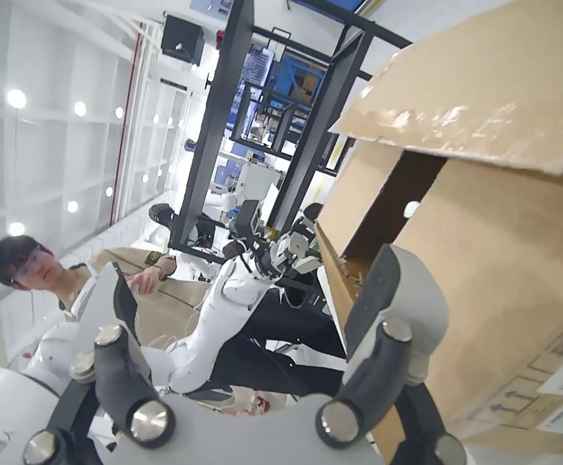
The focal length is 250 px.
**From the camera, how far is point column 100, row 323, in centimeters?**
7.8 centimeters.

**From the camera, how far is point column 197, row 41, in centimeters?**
271.3 centimeters.

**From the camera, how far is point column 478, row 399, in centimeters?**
11.0 centimeters.

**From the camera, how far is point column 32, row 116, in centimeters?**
287.0 centimeters.

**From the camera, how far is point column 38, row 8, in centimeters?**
242.3 centimeters.

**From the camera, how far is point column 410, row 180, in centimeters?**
24.7 centimeters.

